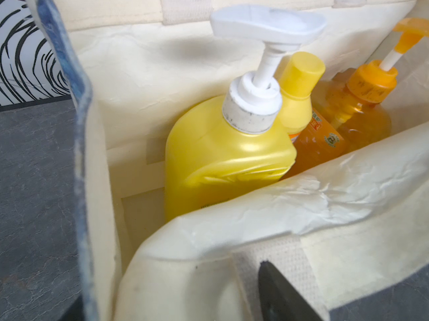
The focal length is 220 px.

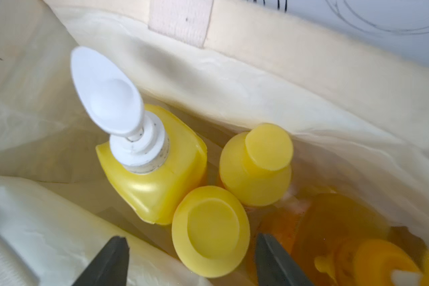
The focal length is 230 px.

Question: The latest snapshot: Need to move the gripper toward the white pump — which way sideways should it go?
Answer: Left.

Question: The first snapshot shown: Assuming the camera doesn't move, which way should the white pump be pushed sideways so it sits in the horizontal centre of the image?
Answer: Left.

